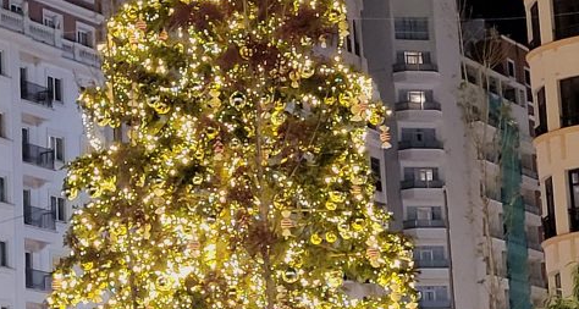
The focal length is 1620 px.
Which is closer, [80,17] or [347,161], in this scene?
[347,161]

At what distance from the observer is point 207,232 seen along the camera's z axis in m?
26.5

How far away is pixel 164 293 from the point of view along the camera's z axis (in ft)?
91.6

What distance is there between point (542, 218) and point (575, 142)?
285 cm

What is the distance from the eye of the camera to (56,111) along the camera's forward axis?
6845 centimetres

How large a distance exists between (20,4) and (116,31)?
132ft

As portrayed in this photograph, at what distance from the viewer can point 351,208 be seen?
1034 inches

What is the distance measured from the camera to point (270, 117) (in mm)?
26515

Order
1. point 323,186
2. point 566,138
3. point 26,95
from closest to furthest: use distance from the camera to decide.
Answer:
point 323,186 < point 566,138 < point 26,95

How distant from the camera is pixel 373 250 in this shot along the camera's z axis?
85.3ft

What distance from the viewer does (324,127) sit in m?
26.4

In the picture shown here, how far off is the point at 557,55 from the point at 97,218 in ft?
70.3

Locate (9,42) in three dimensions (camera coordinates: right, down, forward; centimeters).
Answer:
(-1144, -459, 6574)

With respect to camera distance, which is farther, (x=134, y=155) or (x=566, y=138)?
(x=566, y=138)

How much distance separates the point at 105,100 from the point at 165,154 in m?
2.19

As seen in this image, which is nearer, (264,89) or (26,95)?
(264,89)

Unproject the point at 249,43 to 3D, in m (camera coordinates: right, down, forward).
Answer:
(-0.65, -1.81, 26.35)

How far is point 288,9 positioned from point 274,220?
3.58 meters

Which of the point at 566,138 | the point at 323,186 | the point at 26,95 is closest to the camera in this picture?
the point at 323,186

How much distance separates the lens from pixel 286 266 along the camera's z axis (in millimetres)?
26127

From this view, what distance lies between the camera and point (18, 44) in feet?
217

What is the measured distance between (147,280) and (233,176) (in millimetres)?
3425

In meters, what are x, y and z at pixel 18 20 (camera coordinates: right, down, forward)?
(-11.17, -5.55, 66.49)
